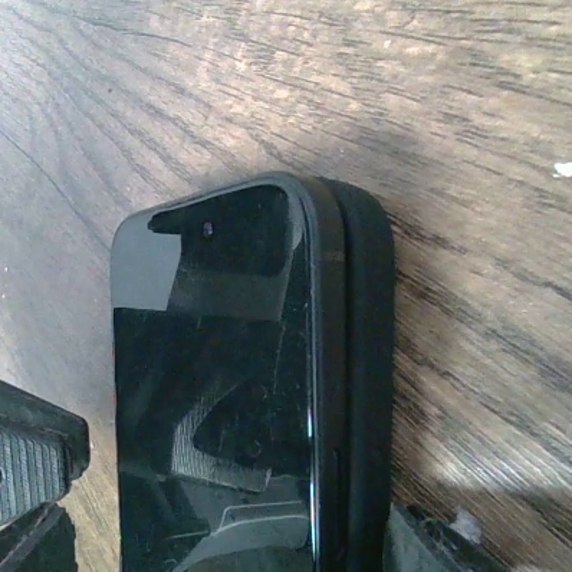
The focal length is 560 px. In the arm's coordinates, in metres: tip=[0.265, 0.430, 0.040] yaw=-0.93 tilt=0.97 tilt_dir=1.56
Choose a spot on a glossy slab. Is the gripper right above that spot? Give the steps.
Glossy slab: pixel (217, 424)
Going straight down, the gripper lands at: (262, 531)
Error right in the image ≈ -0.011 m
Error up in the image ≈ 0.018 m
Image right, in the arm's axes = (cos(yaw), sin(yaw)) = (cos(-0.93), sin(-0.93)) = (0.598, -0.802)
Image up, in the arm's axes = (-sin(yaw), cos(yaw)) = (0.802, 0.598)
Move = error right × image right + error up × image up = -0.011 × (0.598, -0.802) + 0.018 × (0.802, 0.598) = (0.008, 0.020) m
New position = tip + move = (0.265, 0.430) + (0.008, 0.020) = (0.273, 0.450) m
Length of the move = √(0.008² + 0.020²) = 0.022 m
Lined up (within 0.02 m)? 0.022 ≥ 0.02, so no
